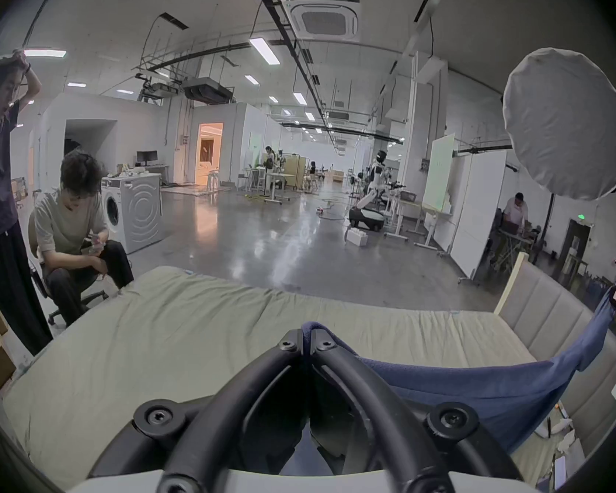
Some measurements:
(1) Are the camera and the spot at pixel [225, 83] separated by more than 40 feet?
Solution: no
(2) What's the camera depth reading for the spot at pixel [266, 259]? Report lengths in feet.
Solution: approx. 7.6 feet
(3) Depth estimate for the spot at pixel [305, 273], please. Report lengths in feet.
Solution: approx. 7.0 feet
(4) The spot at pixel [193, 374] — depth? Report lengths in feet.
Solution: approx. 1.6 feet
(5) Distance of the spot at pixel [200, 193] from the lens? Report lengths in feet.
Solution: approx. 16.9 feet
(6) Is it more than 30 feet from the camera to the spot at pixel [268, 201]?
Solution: no
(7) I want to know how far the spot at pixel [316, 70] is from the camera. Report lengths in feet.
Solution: approx. 16.9 feet
